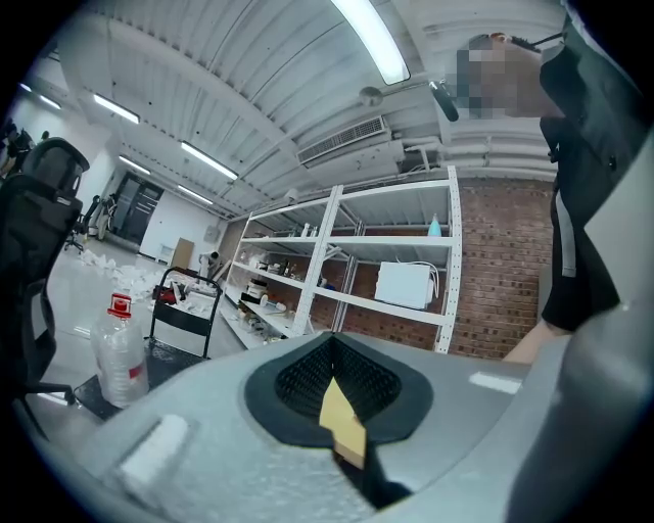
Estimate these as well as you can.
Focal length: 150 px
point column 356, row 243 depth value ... 1.10 metres
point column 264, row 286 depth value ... 2.50 metres
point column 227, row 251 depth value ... 4.85 metres
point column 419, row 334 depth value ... 1.16 metres
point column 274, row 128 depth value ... 1.63 metres
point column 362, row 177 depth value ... 1.92 metres
